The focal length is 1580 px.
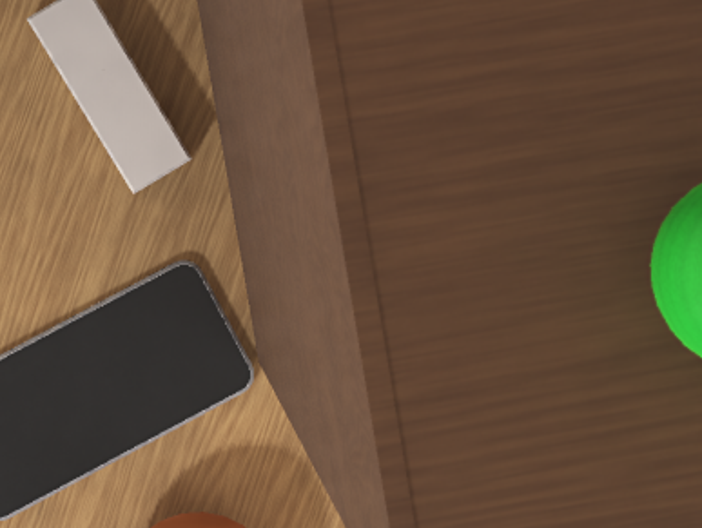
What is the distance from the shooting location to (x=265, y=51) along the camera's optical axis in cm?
42.8

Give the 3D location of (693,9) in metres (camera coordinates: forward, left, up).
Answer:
(0.329, -0.071, 0.052)

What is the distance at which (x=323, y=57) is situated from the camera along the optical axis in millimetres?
320

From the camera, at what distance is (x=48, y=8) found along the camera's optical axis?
2.491ft

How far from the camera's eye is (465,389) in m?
0.328

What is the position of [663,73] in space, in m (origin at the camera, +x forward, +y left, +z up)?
(0.329, -0.064, 0.039)

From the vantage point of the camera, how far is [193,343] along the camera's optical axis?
0.798m

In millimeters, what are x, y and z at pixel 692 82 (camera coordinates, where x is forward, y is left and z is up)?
(330, -70, 37)

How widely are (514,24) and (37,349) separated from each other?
0.510 m

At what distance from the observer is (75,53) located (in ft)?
2.499

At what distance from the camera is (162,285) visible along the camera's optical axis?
794 mm

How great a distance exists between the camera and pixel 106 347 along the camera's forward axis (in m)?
0.793

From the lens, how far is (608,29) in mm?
327
